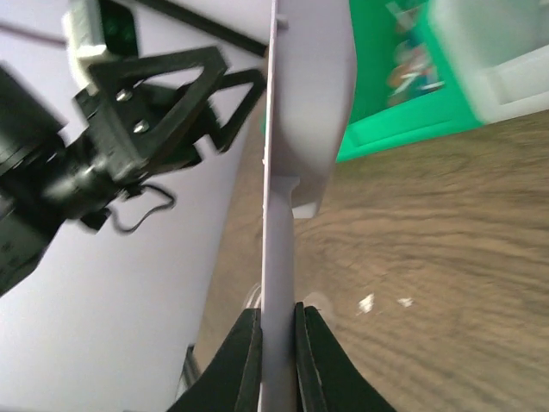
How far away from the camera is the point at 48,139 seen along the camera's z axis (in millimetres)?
257

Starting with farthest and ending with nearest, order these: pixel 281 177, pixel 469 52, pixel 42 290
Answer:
pixel 42 290
pixel 469 52
pixel 281 177

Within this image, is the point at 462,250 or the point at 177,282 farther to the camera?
the point at 177,282

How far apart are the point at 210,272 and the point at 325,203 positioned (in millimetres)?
480

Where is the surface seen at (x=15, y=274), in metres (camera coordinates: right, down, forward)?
(-0.211, 0.056, 0.271)

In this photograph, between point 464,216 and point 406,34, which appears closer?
point 464,216

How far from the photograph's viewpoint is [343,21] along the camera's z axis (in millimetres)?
90

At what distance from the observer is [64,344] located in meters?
0.671

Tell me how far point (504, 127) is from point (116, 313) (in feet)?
2.448

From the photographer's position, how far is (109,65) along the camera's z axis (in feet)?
0.646

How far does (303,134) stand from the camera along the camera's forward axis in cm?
9.6

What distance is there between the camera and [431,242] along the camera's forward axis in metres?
0.239

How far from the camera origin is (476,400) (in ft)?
0.609

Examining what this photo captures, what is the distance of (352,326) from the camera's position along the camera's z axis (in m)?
0.292

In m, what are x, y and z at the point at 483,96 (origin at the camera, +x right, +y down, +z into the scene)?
(0.112, -0.058, 0.179)

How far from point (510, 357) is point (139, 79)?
261 millimetres

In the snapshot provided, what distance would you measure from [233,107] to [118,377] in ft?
2.147

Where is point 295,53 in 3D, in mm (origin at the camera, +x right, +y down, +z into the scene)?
(5, -40, 88)

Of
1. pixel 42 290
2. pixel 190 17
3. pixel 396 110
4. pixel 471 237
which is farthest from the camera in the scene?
pixel 190 17

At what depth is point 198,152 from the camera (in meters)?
0.289

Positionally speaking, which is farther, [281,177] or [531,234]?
[531,234]

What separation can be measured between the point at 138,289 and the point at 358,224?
0.577m

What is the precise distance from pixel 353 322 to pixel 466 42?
22.3 cm
